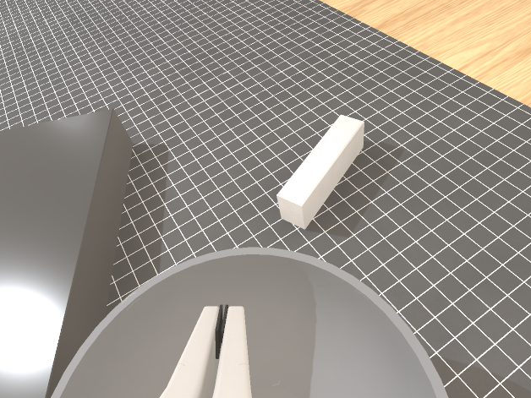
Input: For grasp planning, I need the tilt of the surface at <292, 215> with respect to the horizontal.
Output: 90°
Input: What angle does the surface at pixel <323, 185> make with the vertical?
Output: 1°
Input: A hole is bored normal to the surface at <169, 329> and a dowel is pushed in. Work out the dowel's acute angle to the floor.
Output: 24°
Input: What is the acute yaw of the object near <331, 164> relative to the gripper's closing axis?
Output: 54°
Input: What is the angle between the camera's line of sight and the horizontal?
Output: 51°
